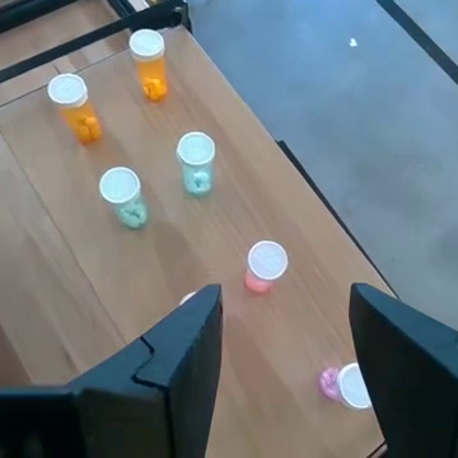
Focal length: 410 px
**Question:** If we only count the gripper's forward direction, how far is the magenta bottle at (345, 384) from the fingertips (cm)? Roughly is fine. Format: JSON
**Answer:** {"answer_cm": 11}

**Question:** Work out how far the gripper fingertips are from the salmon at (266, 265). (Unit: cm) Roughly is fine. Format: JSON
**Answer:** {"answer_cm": 16}

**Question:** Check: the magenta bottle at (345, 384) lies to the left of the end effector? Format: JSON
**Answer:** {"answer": false}

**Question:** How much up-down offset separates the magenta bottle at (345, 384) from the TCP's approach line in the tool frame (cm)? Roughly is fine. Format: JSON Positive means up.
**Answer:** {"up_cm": -12}

